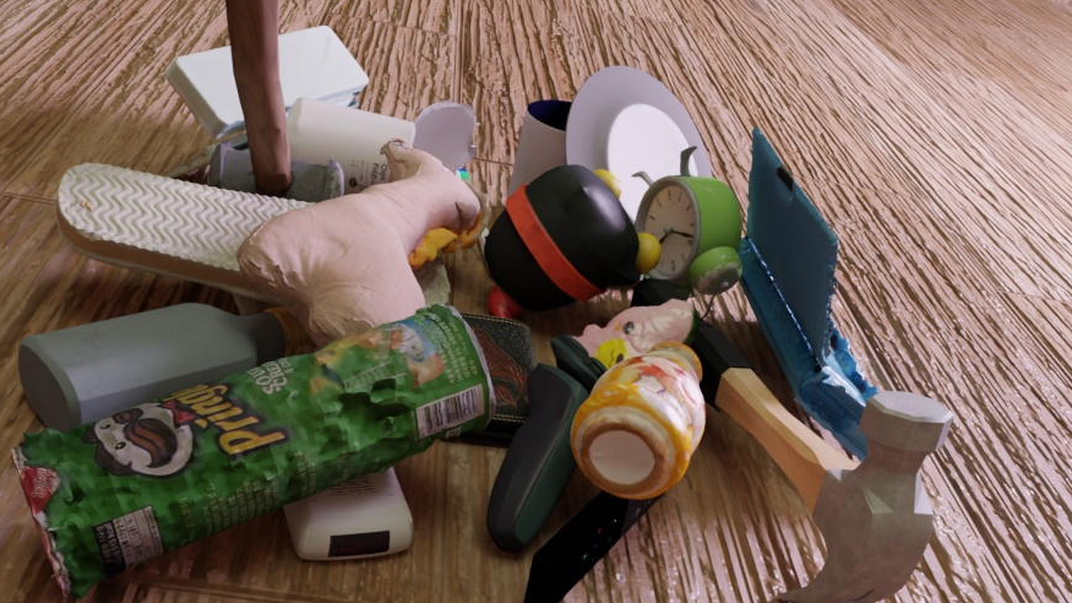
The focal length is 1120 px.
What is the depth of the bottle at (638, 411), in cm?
60.5
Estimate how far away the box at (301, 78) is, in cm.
93.6
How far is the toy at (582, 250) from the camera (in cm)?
79.5
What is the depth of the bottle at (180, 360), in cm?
64.2
